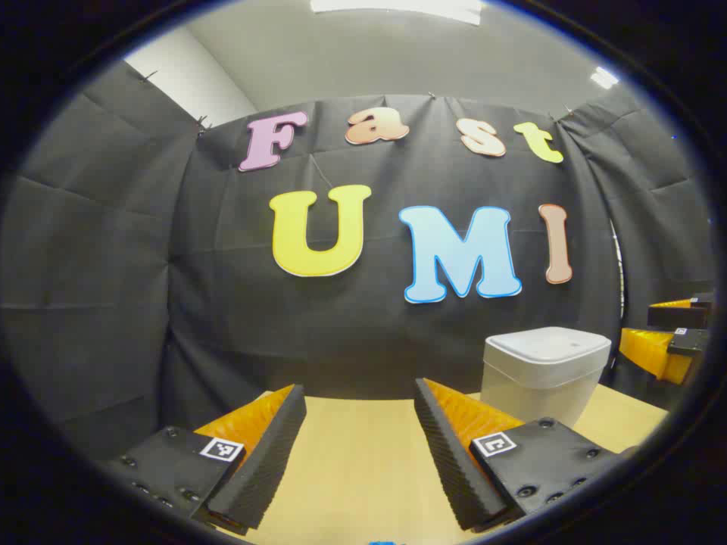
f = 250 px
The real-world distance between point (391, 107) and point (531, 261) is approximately 92 cm.
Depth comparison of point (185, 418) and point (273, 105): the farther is point (273, 105).
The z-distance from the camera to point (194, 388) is 74 cm.
